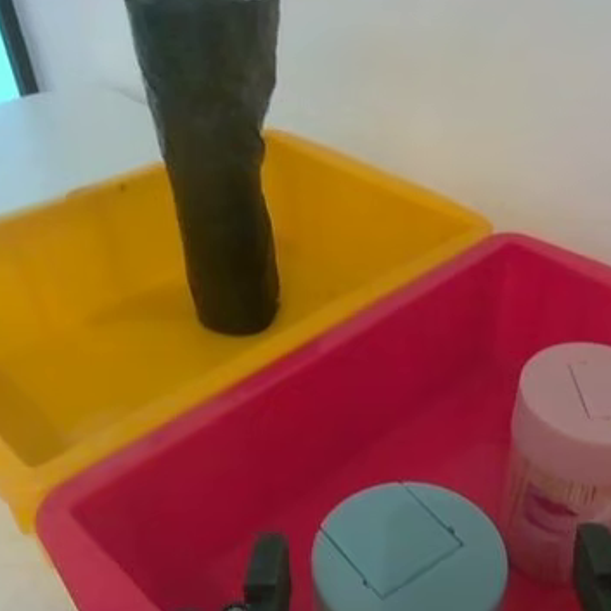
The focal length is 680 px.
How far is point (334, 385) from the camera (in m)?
0.267
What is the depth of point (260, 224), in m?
0.336
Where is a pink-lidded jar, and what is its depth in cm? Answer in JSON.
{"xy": [591, 438], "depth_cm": 20.3}
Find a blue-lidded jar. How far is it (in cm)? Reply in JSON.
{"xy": [409, 572], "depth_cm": 16.4}
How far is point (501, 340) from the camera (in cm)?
33.7
